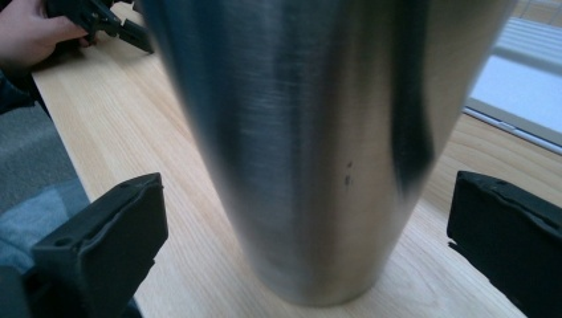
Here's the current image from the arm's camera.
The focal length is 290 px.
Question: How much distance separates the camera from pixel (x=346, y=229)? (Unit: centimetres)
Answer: 9.9 cm.

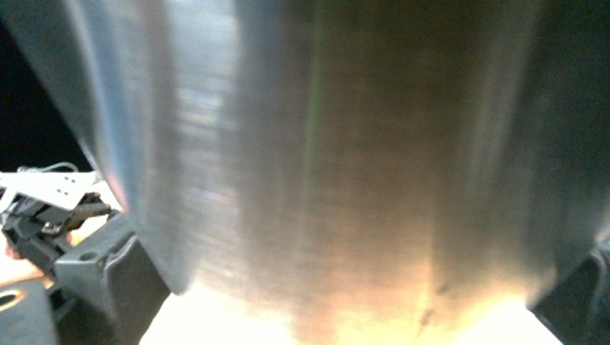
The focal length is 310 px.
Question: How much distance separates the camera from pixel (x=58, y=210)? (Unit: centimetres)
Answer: 35.2 cm.

